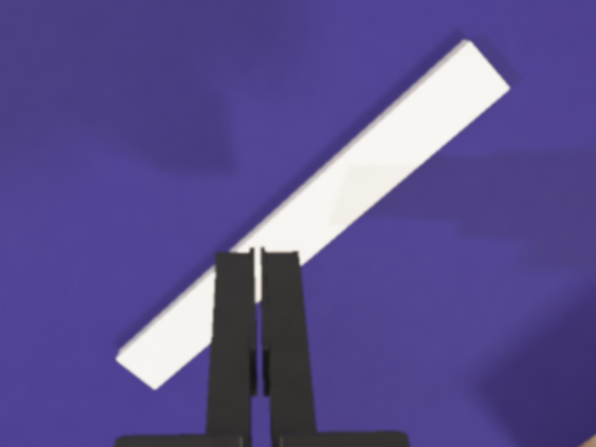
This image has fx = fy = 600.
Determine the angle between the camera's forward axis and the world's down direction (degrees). 25 deg
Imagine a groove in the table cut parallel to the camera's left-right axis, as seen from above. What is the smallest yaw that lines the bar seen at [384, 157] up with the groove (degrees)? 44 deg
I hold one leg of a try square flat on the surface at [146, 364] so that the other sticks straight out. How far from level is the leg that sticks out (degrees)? 90 deg
